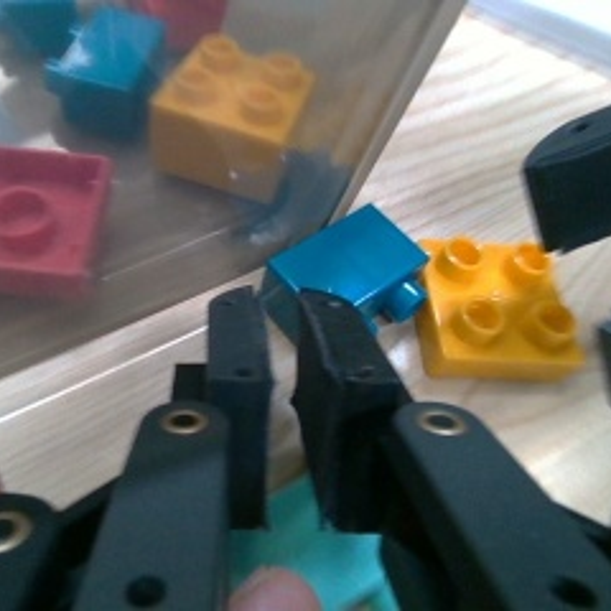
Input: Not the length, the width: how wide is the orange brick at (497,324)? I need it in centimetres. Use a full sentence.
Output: Width-wise, the orange brick at (497,324) comes in at 3.0 centimetres.
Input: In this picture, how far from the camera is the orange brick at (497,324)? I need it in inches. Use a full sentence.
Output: The estimated depth of the orange brick at (497,324) from the camera is 4.6 inches.
